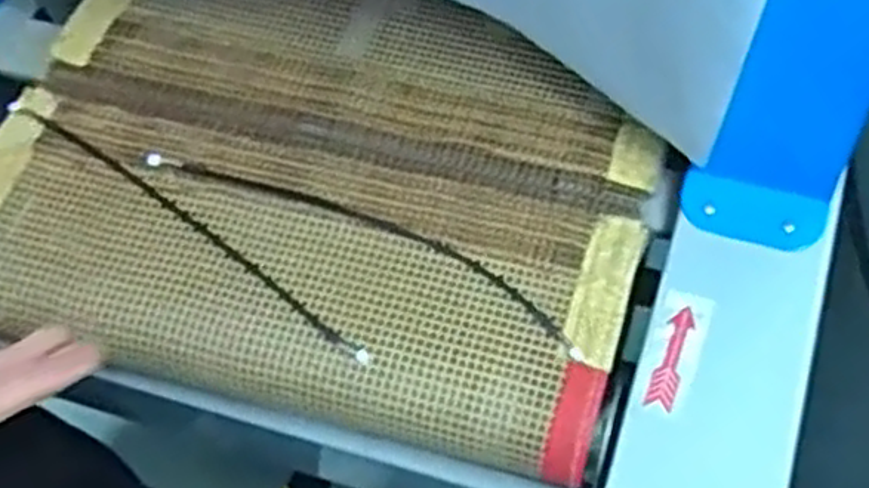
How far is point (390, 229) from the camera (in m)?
0.553
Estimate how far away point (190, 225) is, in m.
0.564
